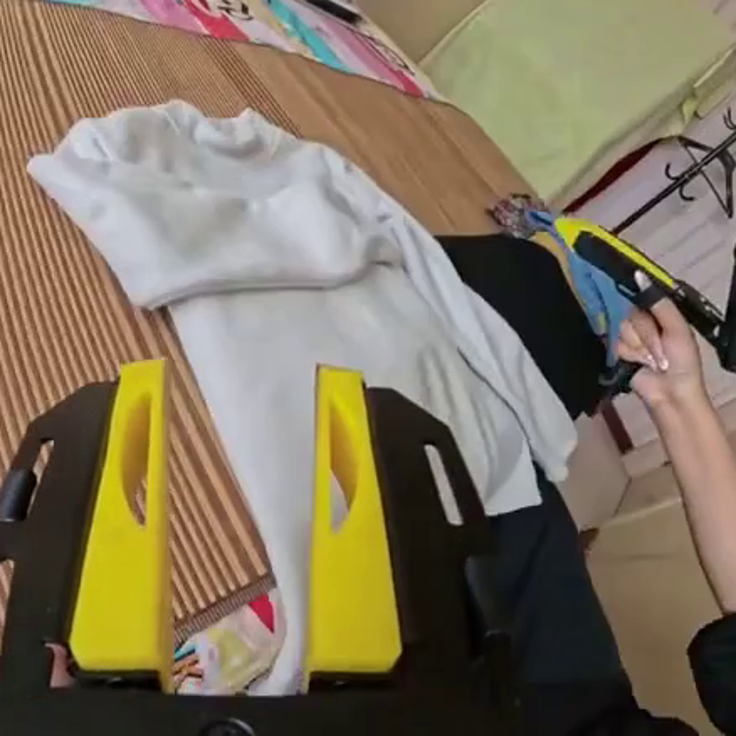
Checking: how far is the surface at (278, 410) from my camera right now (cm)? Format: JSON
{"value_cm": 34.5}

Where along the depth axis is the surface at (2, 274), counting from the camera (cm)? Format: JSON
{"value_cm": 25.4}

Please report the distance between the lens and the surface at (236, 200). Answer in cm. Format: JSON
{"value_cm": 42.8}

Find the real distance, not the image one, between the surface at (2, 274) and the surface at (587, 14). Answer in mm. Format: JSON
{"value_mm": 2337}

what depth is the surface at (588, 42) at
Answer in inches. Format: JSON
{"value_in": 65.4}

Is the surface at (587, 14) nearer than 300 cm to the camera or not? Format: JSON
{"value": true}

